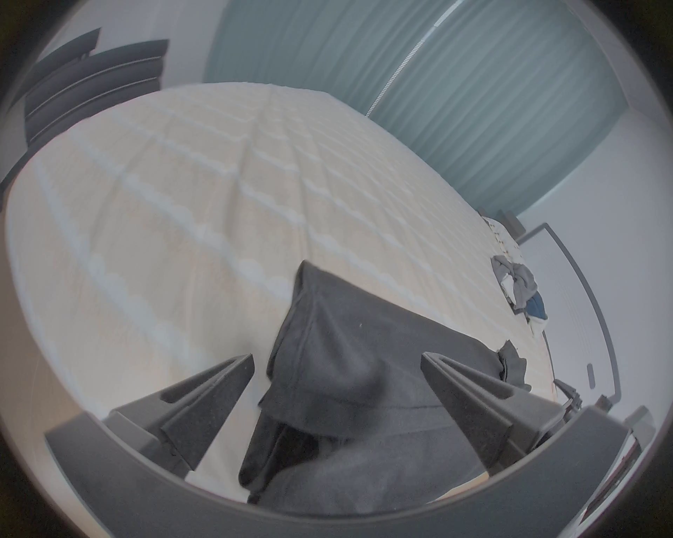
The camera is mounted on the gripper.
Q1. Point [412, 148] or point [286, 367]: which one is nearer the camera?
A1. point [286, 367]

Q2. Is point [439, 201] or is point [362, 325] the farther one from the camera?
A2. point [439, 201]

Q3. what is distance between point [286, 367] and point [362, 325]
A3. 6.3 cm

